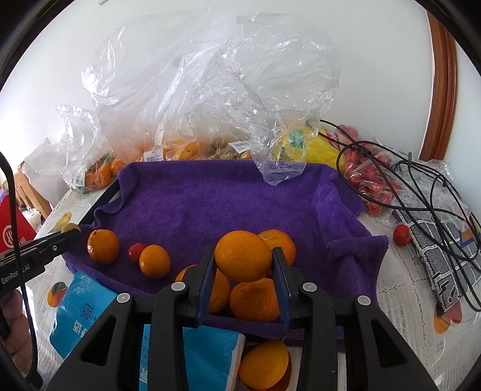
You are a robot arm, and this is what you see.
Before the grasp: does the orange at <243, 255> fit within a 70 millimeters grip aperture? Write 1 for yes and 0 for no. 1
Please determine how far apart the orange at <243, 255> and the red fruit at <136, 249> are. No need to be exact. ~131 millimeters
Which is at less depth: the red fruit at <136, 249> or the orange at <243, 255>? The orange is in front.
